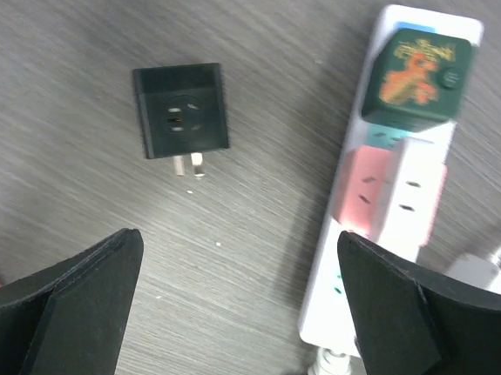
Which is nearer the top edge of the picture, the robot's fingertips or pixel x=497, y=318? the robot's fingertips
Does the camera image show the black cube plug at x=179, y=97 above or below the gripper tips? above
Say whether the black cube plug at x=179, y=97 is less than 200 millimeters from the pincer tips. yes
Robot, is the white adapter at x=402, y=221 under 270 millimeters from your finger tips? yes
